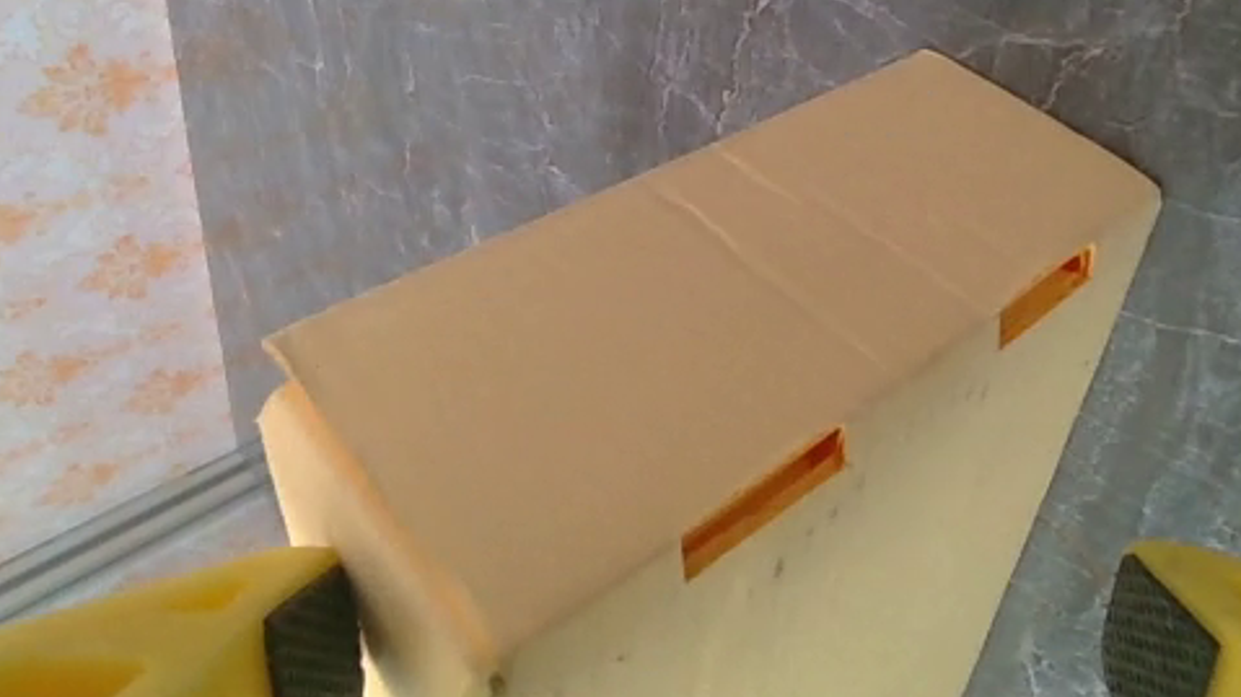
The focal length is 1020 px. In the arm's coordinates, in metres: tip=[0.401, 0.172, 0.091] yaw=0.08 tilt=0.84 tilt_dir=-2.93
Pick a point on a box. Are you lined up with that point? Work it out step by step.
Box: pixel (669, 371)
Spot straight below the gripper: (734, 587)
Gap right in the image ≈ -0.012 m
Gap up in the image ≈ 0.017 m
Image right, in the arm's axes = (cos(yaw), sin(yaw)) = (cos(0.08), sin(0.08)) = (0.997, 0.080)
Image up, in the arm's axes = (-sin(yaw), cos(yaw)) = (-0.080, 0.997)
Move = gap right × image right + gap up × image up = -0.012 × (0.997, 0.080) + 0.017 × (-0.080, 0.997) = (-0.013, 0.016) m
New position = tip + move = (0.401, 0.172) + (-0.013, 0.016) = (0.388, 0.188) m
Length of the move = √((-0.013)² + 0.016²) = 0.021 m
Lined up (within 0.02 m)? 0.021 ≥ 0.02, so no
